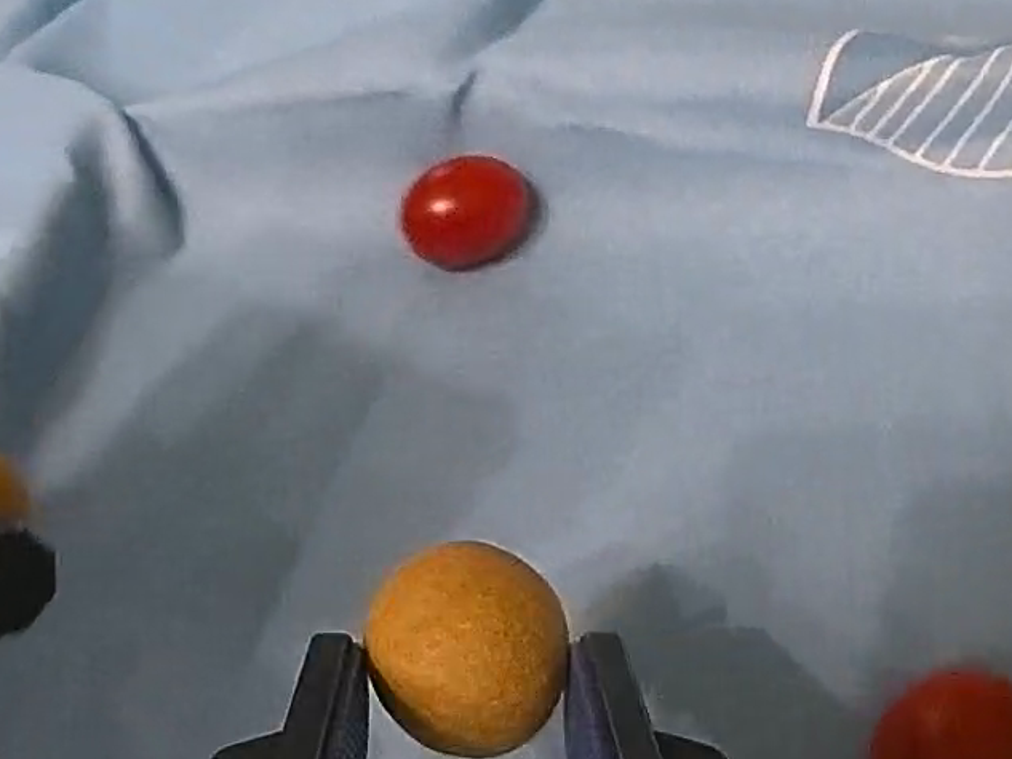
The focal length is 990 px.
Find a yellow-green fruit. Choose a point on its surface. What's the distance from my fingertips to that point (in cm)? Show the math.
Where the fingertips would meet: pixel (474, 681), depth ≈ 12.9 cm
Yellow-green fruit: pixel (467, 636), depth ≈ 11.2 cm
Ahead = object depth − fingertip depth = 11.2 − 12.9 = -1.7 cm
Right of the fingertips ≈ -0.1 cm
Down from the fingertips ≈ -1.0 cm
Distance = √(ahead² + right² + down²) = √((-1.7)² + (-0.1)² + (-1.0)²) = 2.0 cm
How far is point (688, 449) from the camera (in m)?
0.187
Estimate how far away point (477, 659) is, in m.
0.111
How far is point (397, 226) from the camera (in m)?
0.242
